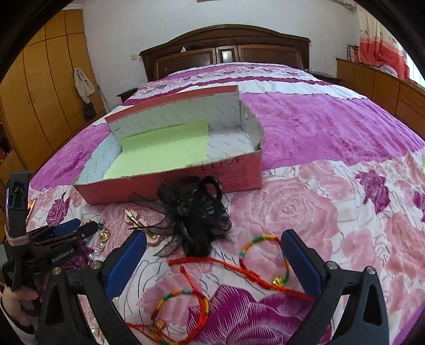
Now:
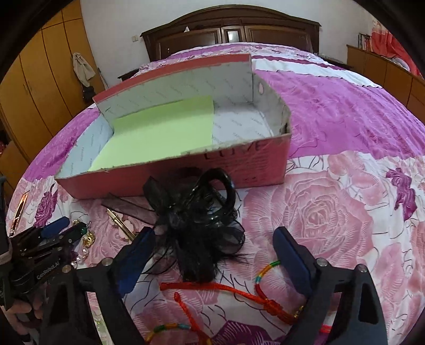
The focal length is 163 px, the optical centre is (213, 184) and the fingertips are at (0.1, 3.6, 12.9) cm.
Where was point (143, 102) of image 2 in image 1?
[148, 125]
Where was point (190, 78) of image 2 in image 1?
[188, 106]
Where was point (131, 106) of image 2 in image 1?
[138, 127]
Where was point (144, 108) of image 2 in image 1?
[150, 130]
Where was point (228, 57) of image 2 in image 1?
[220, 88]
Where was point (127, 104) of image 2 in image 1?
[135, 126]
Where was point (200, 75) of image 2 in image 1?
[196, 103]
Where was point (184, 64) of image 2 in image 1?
[184, 94]
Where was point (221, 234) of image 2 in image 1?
[213, 222]
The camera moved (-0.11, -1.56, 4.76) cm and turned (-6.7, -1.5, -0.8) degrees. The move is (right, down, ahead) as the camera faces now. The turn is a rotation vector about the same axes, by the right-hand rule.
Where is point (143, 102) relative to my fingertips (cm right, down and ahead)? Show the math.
Same point in image 1: (148, 125)
Lens distortion: too large to triangulate
Estimated depth: about 22.8 cm
Right of the camera: about -11.6 cm
Down from the camera: about -13.5 cm
From the fingertips = (right, down, depth) - fingertips = (-11.6, -13.5, 22.8) - (0.1, 3.6, 12.9) = (-11.7, -17.1, 9.9) cm
Between the fingers? no
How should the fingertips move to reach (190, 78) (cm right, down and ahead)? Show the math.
Same point in image 1: (188, 106)
Lens distortion: too large to triangulate
Estimated depth: about 19.6 cm
Right of the camera: about -3.3 cm
Down from the camera: about -15.1 cm
From the fingertips = (right, down, depth) - fingertips = (-3.3, -15.1, 19.6) - (0.1, 3.6, 12.9) = (-3.4, -18.7, 6.7) cm
Between the fingers? no
